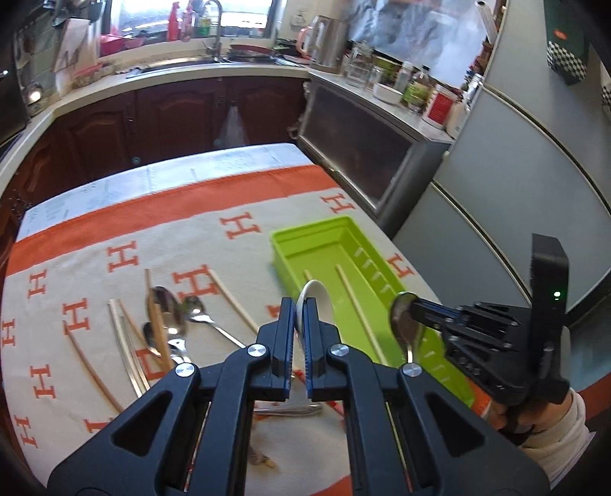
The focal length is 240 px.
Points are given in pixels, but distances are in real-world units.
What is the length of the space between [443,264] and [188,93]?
1.057 m

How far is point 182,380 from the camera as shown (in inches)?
2.22

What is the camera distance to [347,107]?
0.762 metres

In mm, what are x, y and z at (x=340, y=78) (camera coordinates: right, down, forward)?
(179, -710, 849)

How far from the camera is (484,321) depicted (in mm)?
157

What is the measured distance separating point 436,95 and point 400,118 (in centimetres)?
21.3

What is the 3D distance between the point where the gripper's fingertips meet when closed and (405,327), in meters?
0.149

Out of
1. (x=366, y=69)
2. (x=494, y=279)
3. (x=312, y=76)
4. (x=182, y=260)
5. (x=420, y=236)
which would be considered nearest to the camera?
(x=182, y=260)

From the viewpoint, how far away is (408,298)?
21.8 centimetres

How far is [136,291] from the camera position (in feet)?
0.736

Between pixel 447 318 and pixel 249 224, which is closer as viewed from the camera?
pixel 447 318

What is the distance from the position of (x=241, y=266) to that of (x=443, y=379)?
0.943 ft

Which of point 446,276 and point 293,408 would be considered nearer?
point 293,408

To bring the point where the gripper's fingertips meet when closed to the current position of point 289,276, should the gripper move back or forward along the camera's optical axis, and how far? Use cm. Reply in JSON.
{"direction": "forward", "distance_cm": 11.4}

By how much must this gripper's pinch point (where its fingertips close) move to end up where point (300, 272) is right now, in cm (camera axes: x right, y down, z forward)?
(0.1, 0.7, 16.0)

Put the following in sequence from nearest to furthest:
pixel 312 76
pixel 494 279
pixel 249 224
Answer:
1. pixel 249 224
2. pixel 494 279
3. pixel 312 76

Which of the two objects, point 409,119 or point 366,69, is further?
point 366,69

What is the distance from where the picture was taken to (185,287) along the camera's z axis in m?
0.246

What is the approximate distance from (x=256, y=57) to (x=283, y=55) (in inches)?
11.52

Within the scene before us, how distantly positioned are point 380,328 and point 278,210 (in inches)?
8.89

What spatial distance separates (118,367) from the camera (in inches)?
6.41

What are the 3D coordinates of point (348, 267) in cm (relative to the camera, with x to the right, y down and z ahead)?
(6.6, 3.8, 31.3)

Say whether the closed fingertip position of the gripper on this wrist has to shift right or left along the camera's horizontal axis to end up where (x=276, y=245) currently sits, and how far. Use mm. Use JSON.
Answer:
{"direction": "left", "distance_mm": 24}

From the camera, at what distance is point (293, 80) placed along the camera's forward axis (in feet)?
2.825

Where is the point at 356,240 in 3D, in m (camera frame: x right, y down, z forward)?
(0.077, 0.001, 0.307)

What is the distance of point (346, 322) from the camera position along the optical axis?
258mm

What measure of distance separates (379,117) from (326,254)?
57.4 cm
